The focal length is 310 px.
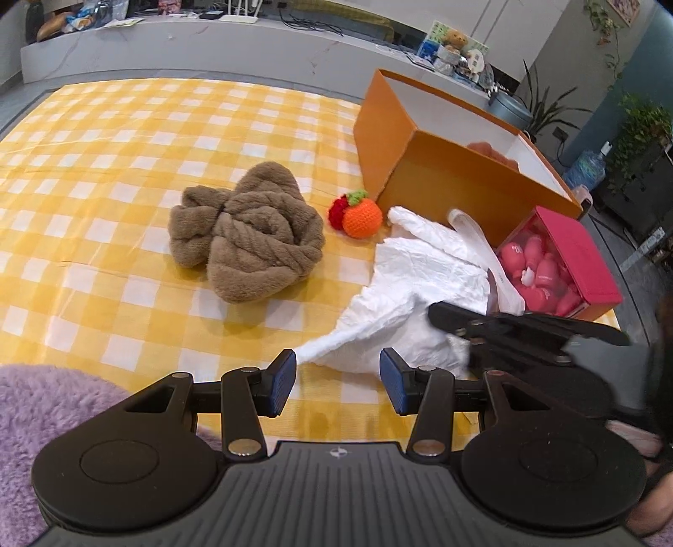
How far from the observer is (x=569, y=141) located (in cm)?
185.2

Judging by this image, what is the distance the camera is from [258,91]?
0.458 metres

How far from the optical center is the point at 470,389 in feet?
0.298

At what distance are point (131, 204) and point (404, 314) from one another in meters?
0.281

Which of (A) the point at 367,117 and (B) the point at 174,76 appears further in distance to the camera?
(B) the point at 174,76

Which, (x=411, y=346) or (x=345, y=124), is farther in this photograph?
(x=345, y=124)

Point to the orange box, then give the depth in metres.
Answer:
(442, 185), 0.305 metres

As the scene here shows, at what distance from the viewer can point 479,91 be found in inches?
58.57

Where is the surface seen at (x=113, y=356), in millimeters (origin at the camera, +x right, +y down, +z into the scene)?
(-171, 56, 188)

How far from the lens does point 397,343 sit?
214 millimetres

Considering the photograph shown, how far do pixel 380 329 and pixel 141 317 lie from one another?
183mm

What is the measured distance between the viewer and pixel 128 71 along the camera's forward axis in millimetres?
1182

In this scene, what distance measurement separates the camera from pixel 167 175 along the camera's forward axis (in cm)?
29.8

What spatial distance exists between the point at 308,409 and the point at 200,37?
5.860 ft

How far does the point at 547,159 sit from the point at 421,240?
259.4cm

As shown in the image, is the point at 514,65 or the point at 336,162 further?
the point at 514,65

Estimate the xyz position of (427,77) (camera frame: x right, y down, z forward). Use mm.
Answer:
(480, -1114, 1405)

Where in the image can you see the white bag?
[404, 290]

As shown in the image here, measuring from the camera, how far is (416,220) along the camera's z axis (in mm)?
301
